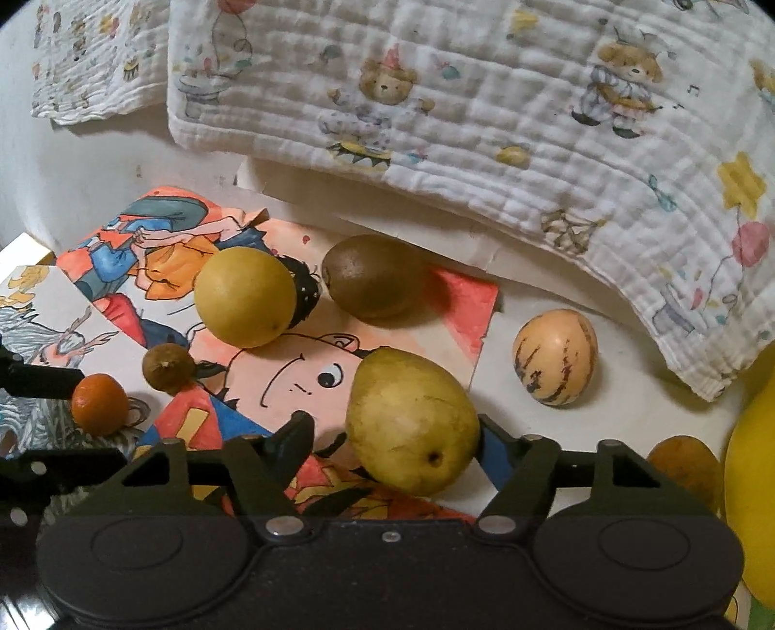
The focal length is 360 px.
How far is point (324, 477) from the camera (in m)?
0.15
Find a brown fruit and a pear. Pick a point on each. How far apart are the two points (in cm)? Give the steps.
Brown fruit: at (688, 468), depth ~ 12.5 cm
Pear: at (412, 419), depth ~ 12.7 cm
Difference across the image ~ 14.4 cm
Depth difference = 12.7 - 12.5 = 0.2 cm
Total distance = sqrt(difference across the image**2 + depth difference**2) = sqrt(14.4**2 + 0.2**2) = 14.4 cm
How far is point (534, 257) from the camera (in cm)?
20.9
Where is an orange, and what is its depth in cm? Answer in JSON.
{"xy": [100, 405], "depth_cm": 13.4}
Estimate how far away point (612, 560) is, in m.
0.04
